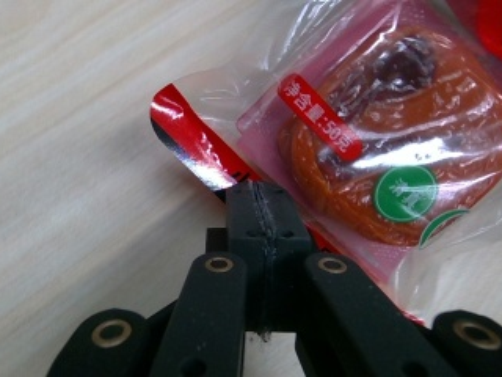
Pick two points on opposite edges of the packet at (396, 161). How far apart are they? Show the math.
Real size ≈ 12.5 cm
Endpoints: (259, 24), (471, 236)
Apparent size = √((471 - 259)² + (236 - 24)²) = 300 px
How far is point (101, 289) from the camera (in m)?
0.110
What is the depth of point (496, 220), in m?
0.139
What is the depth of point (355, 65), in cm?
8.6
